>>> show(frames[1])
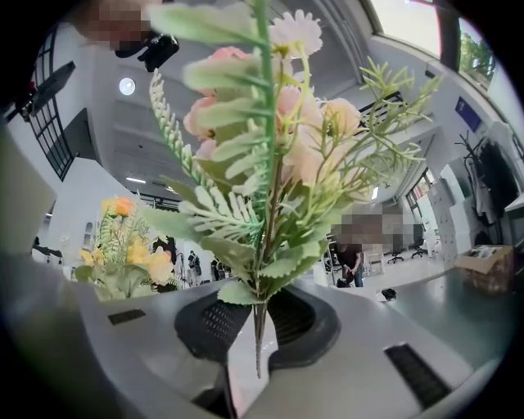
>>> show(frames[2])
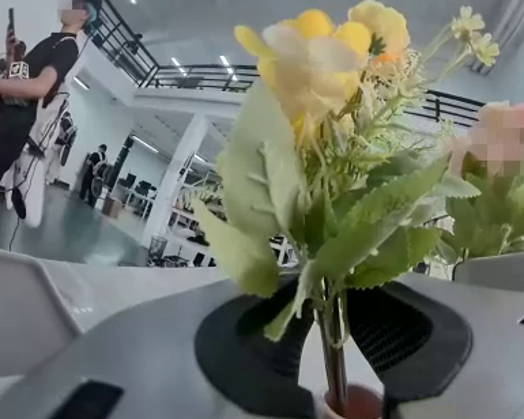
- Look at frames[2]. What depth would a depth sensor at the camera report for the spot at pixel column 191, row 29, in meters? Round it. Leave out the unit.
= 4.4
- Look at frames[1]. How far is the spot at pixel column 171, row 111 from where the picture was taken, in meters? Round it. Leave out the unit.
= 3.1
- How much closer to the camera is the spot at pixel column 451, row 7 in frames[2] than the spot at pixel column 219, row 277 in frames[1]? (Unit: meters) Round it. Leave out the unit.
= 3.3
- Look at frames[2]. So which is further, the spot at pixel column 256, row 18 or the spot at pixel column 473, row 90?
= spot at pixel column 256, row 18
